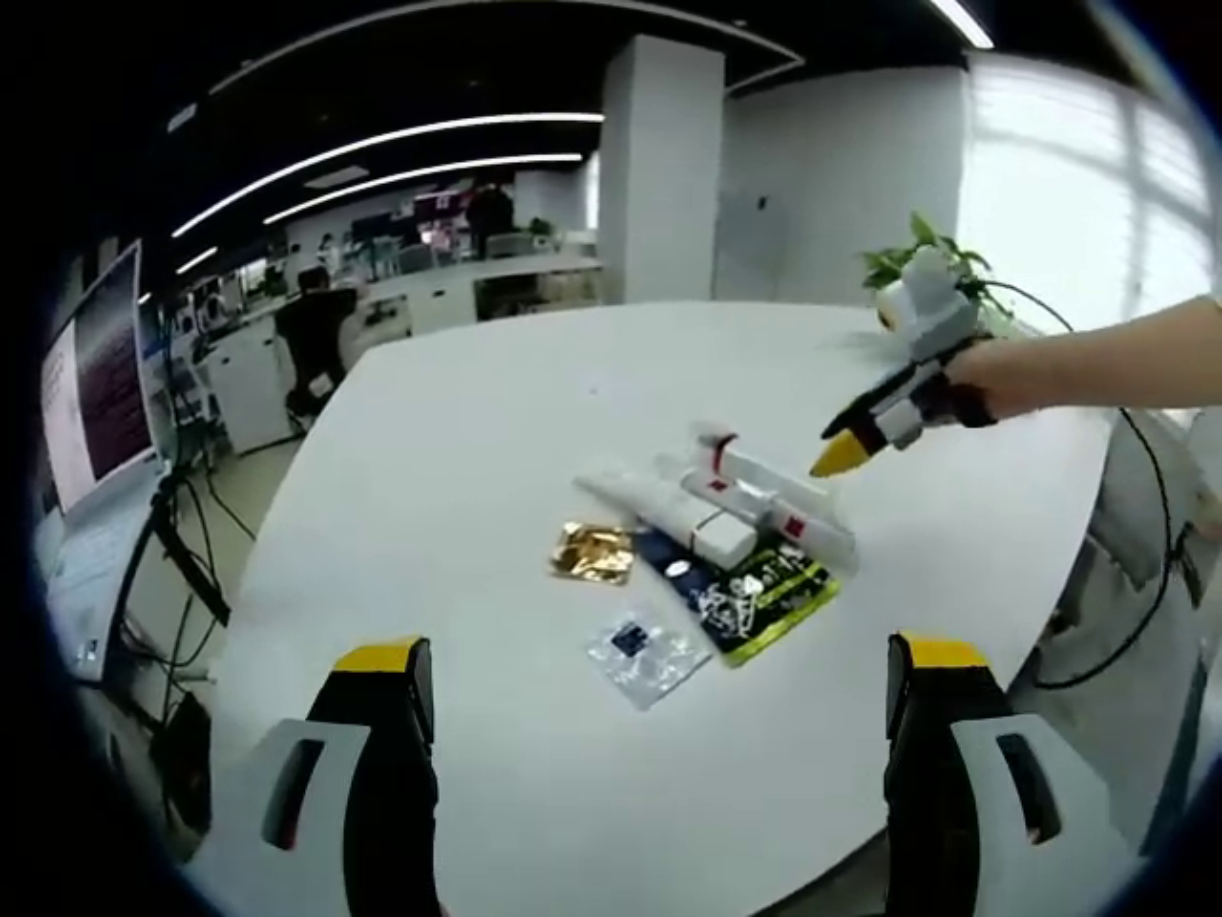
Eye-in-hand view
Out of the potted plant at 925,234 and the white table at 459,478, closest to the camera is the white table.
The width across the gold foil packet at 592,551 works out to 6.5 cm.
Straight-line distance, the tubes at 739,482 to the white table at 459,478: 28.8 cm.
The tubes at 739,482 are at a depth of 35.4 cm.
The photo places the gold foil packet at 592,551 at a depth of 32.5 cm.
